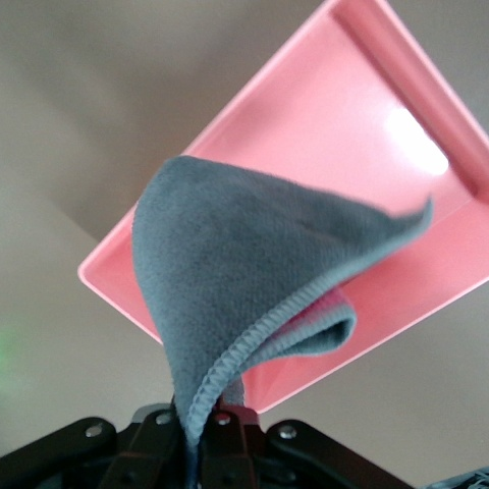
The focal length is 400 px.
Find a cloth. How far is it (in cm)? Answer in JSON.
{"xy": [238, 275], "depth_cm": 13.2}
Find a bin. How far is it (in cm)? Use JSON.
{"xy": [380, 133], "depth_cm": 36.9}
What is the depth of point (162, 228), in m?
0.16
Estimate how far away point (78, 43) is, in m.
0.36
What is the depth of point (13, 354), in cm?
57.3
